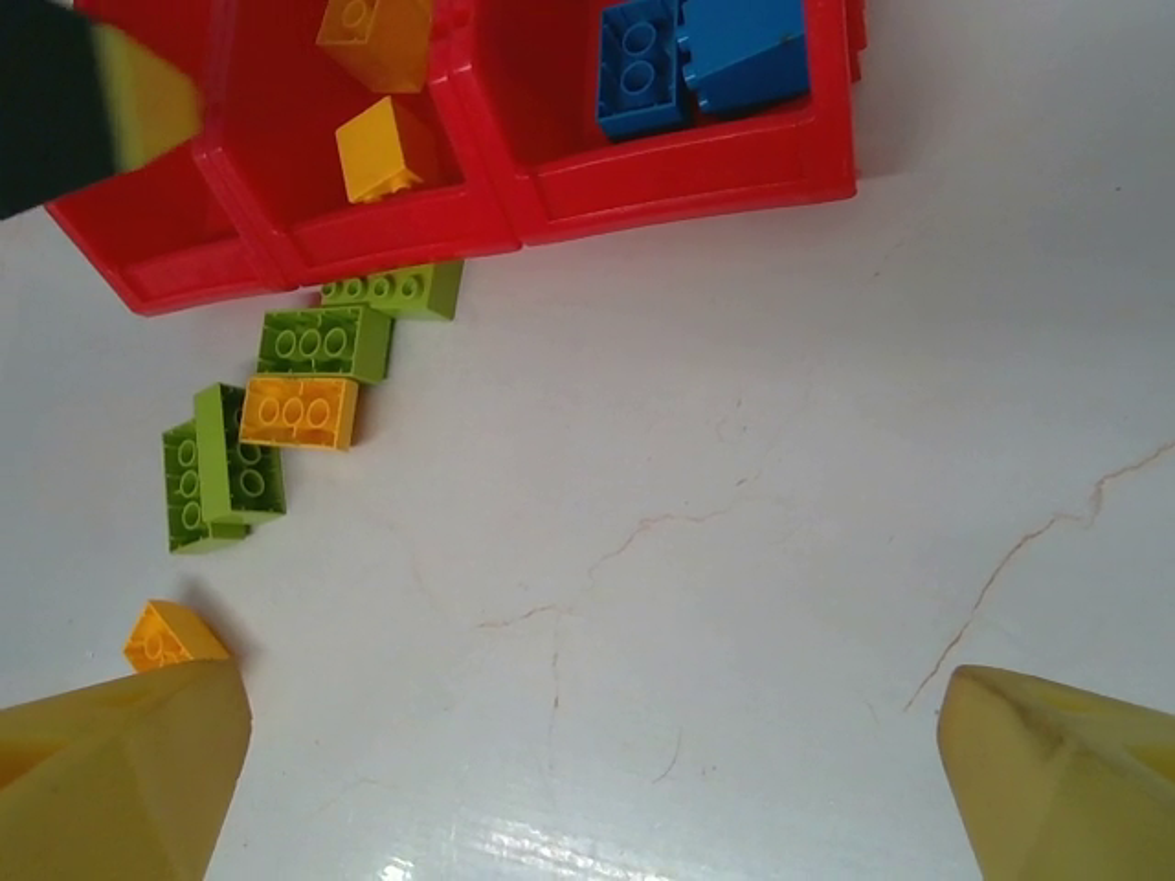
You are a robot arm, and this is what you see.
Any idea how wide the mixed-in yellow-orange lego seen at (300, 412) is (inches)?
Approx. 1.3 inches

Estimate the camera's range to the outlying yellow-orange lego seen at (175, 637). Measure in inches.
Approx. 13.3 inches

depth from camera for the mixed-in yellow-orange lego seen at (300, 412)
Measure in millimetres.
Approx. 329 millimetres

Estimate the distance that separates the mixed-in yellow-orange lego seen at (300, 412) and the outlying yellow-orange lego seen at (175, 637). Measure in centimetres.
Approx. 12.3 centimetres

